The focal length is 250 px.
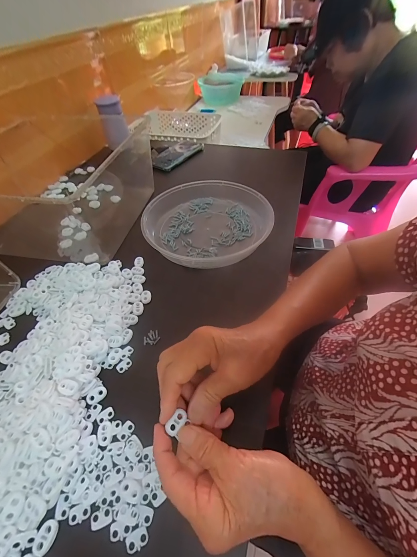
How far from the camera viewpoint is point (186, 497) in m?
0.177

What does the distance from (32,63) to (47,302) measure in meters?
0.578

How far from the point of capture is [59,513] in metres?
0.223

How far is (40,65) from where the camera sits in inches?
22.34

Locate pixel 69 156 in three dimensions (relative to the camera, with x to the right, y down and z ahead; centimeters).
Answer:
(-38.8, -34.2, 68.6)

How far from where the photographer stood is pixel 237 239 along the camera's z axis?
0.450 meters

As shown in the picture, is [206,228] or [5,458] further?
[206,228]

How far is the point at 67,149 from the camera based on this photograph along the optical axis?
2.213 feet

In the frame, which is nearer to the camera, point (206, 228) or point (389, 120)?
point (206, 228)

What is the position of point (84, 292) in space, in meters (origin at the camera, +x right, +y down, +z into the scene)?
(-0.191, 0.021, 0.378)

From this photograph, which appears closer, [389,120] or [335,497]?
[335,497]

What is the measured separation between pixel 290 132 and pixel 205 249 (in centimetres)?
193.1

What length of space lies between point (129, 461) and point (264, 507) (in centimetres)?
14.1

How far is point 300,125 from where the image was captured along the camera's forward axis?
0.939 metres

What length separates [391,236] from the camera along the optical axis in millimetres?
298

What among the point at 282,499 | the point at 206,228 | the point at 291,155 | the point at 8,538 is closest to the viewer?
the point at 282,499

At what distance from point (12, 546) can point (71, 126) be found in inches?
32.94

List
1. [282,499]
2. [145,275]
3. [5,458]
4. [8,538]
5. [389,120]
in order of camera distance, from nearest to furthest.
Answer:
[282,499]
[8,538]
[5,458]
[145,275]
[389,120]

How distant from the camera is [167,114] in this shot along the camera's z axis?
0.946 metres

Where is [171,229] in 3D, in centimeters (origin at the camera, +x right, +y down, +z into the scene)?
(-7.3, -9.5, 47.9)

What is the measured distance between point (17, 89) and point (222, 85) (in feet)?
3.900

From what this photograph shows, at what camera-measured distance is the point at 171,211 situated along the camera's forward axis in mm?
514

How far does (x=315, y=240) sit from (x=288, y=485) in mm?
745
